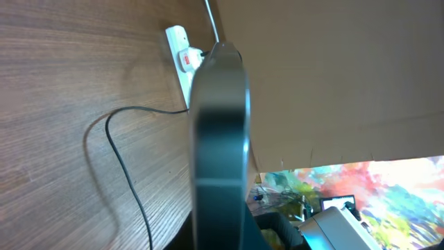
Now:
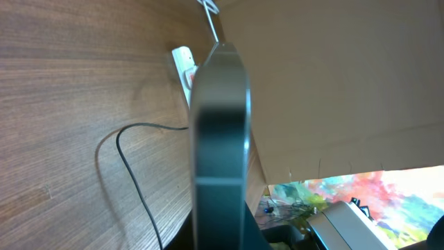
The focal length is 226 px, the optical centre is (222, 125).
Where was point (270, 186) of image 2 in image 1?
[261, 174]
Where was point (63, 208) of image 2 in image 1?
[45, 192]
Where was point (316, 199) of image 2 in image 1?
[305, 188]
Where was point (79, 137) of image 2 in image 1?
[63, 117]
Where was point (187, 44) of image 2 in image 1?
[182, 23]
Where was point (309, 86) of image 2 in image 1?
[305, 74]
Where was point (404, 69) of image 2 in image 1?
[401, 60]
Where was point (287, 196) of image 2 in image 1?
[277, 184]
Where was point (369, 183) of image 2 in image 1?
[356, 173]
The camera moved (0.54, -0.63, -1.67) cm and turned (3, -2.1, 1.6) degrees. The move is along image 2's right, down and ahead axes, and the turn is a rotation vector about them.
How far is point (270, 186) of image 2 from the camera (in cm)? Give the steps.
In image 1: (261, 174)
Lens distortion: small
Without the rotation = (261, 174) rotated by (-3, 2.1, -1.6) degrees = (272, 186)
Parallax in x = 272 - 270 = 2 px, too small to triangulate
Depth ~ 100.8 cm
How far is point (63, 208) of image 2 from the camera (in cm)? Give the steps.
In image 1: (45, 192)
Lens distortion: small
Without the rotation = (45, 192) rotated by (-3, 2.1, -1.6) degrees = (57, 208)
Parallax in x = 57 - 63 = -6 px, too small to triangulate
Depth ~ 25.8 cm
